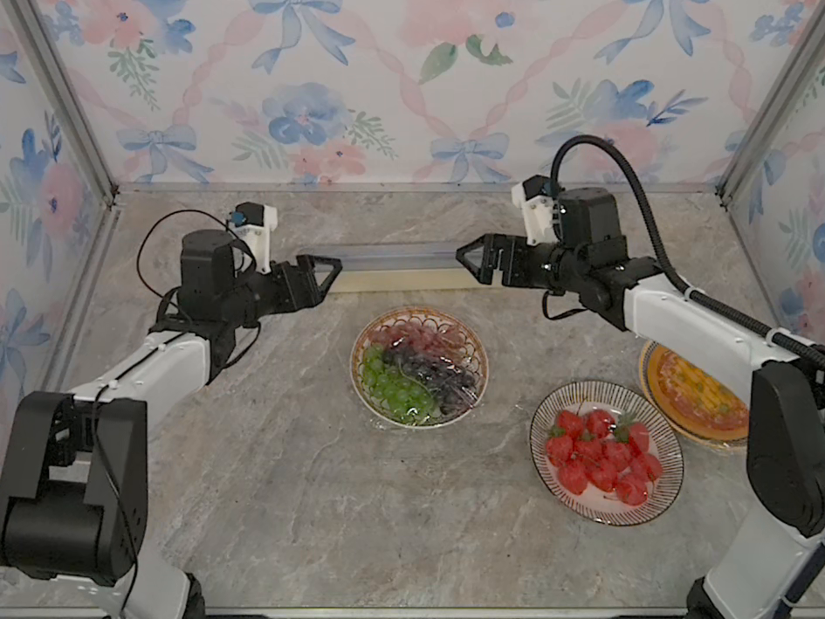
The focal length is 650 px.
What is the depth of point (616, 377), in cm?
99.3
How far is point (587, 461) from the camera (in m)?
0.86
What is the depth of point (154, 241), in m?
1.16
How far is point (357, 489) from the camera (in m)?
0.88
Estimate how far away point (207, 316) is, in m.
0.74
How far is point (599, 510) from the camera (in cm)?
84.5
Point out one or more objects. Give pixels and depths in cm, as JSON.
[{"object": "plate of red strawberries", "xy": [607, 453], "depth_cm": 87.1}]
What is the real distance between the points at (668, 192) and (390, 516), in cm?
79.9
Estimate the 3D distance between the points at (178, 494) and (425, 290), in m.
0.49
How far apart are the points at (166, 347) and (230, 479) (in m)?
0.34
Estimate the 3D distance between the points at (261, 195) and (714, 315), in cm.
84.7
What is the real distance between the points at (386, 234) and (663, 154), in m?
0.54
